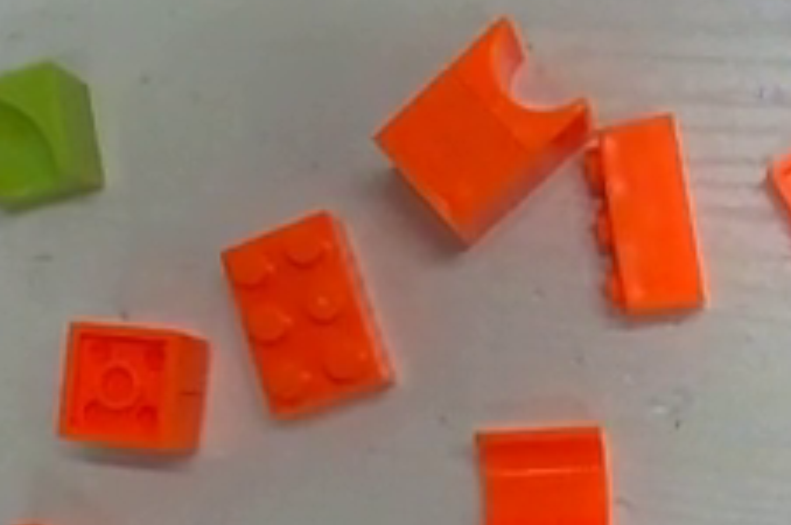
[request] Does the orange brick at (134, 383) stay within the width that fits between gripper fingers opened to 3 cm?
[reply] yes
[request] When the orange curved lego at (470, 148) is moved to the orange brick at (134, 383), does it go right or left in the photo?
[reply] left
[request] Direction in the image for moving the orange curved lego at (470, 148) to the orange brick at (134, 383)? Answer up or down.
[reply] down
